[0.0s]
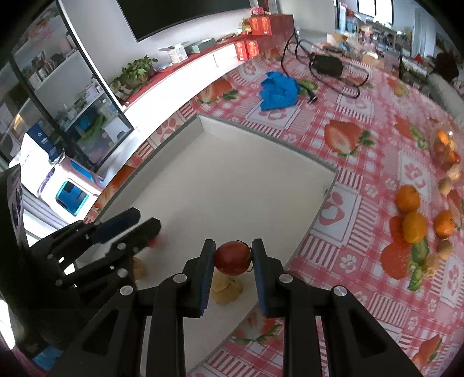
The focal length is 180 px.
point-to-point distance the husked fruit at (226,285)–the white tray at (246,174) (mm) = 128
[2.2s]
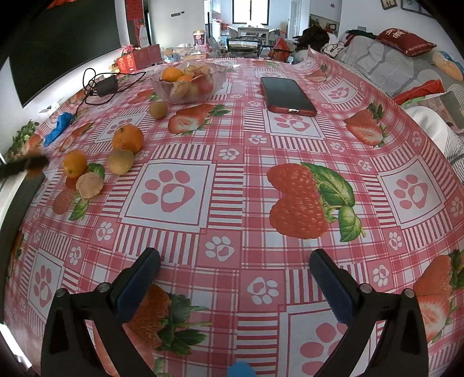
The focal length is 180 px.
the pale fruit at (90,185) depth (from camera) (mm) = 131
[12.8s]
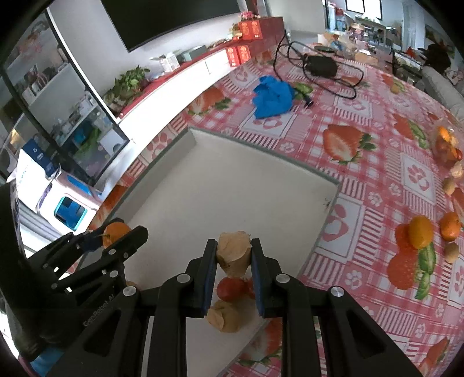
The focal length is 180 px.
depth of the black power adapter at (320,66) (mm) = 285
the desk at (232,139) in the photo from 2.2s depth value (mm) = 186
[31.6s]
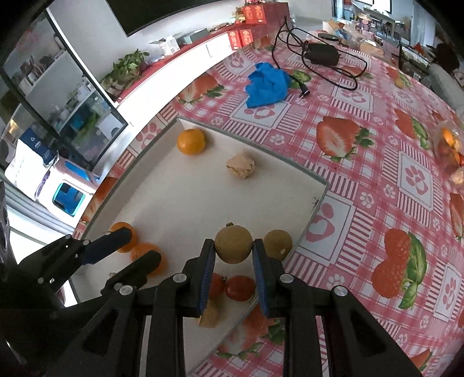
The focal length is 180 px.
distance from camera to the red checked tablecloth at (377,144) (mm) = 176
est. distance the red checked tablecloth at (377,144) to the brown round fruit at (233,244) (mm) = 228
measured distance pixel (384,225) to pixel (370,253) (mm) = 36
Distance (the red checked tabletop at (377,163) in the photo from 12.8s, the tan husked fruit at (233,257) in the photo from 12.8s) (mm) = 220
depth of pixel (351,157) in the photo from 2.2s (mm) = 173
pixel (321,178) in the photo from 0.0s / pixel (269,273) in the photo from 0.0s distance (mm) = 133
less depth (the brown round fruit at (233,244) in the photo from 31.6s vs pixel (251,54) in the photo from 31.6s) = brown round fruit at (233,244) in the photo from 31.6s
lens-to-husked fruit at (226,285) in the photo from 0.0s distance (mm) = 133
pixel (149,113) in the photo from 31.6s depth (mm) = 1293
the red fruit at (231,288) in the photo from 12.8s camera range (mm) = 132
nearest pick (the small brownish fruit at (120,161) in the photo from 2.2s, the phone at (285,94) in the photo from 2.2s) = small brownish fruit
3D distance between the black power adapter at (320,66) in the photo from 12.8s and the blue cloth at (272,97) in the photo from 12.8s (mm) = 177
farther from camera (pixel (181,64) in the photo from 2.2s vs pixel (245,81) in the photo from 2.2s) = pixel (245,81) in the photo from 2.2s
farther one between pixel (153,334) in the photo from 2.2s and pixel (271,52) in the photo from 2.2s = pixel (271,52) in the photo from 2.2s
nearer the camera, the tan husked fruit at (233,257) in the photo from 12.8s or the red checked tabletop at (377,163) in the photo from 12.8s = tan husked fruit
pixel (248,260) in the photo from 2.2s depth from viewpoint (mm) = 112
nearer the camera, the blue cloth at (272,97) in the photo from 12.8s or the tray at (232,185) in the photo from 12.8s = tray
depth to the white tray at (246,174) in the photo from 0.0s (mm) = 211
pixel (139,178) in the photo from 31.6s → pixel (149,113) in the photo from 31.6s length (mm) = 1416
